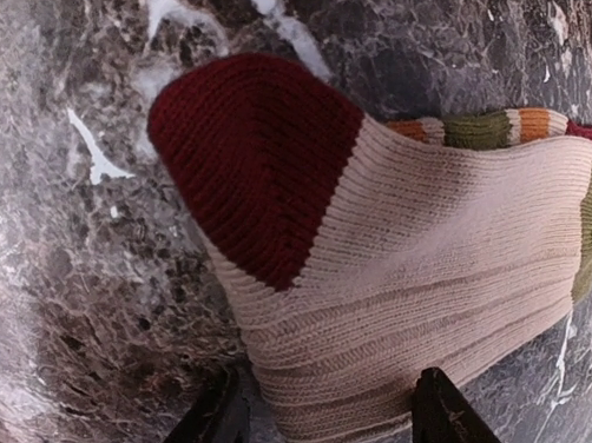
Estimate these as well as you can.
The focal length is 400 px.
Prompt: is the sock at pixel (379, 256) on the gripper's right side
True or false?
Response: True

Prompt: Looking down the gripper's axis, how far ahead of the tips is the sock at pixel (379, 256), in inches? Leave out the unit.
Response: 0.5

